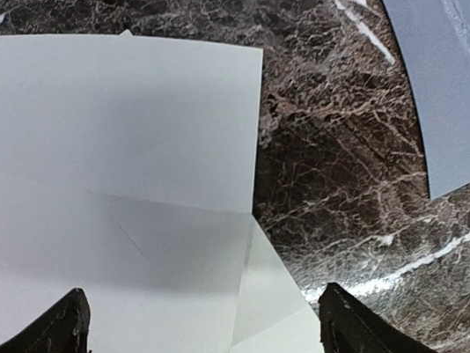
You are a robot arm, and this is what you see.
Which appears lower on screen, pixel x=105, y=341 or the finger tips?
pixel x=105, y=341
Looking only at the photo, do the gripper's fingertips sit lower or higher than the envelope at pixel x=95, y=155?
lower
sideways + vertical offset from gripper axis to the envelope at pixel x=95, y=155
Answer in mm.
left 54 / up 24
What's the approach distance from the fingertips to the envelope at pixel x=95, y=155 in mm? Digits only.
67
